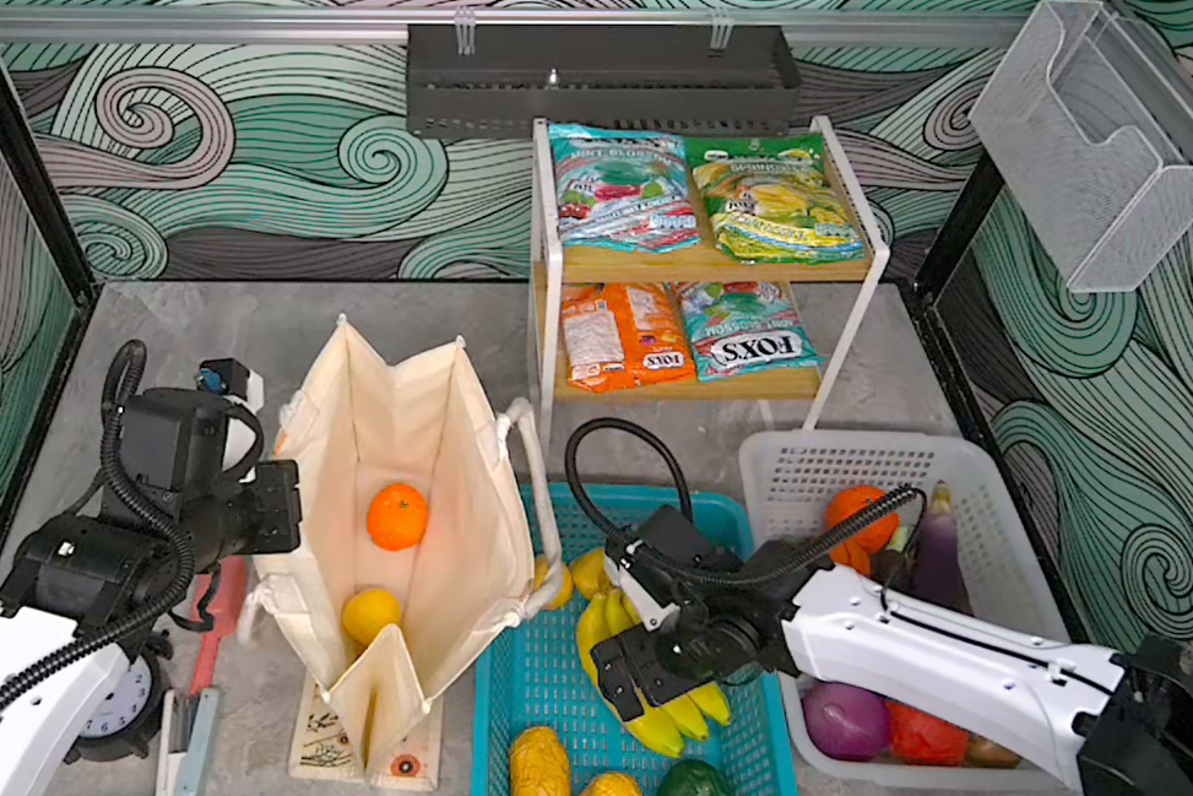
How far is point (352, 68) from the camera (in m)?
1.019
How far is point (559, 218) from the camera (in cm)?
79.1
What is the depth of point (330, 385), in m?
0.789
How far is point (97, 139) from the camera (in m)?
1.100
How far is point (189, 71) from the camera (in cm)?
103.8
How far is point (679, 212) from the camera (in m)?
0.791
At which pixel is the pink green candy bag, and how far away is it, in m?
(630, 190), 0.796 m
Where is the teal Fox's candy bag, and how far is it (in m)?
(720, 314), 0.947 m
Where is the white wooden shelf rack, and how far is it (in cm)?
(663, 266), 78.9 cm
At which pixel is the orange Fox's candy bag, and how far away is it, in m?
(618, 335), 0.935 m
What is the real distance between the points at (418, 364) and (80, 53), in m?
0.585
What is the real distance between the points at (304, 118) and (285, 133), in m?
0.036
